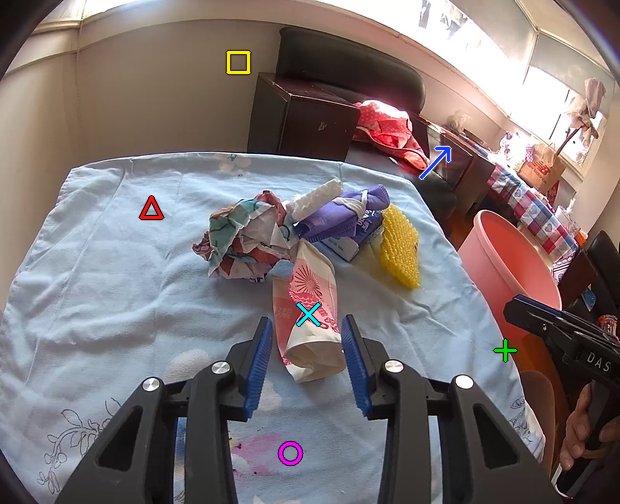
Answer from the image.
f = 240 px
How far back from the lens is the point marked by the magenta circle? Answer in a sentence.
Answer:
Measured from the camera, the point marked by the magenta circle is 10.7 cm away.
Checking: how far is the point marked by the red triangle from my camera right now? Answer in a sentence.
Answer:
The distance from the camera to the point marked by the red triangle is 20.8 cm.
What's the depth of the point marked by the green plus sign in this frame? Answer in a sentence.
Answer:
The point marked by the green plus sign lies at roughly 16.9 cm from the camera.
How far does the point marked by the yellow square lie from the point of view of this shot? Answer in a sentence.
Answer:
The camera sees the point marked by the yellow square at a depth of 76.1 cm.
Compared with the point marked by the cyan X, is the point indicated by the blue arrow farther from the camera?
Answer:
Yes.
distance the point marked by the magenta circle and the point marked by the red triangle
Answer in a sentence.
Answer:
The 3D distance between the point marked by the magenta circle and the point marked by the red triangle comes to 25.0 cm.
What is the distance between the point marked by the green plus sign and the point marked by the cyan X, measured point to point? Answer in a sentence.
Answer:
Between the point marked by the green plus sign and the point marked by the cyan X, the distance is 21.3 cm.
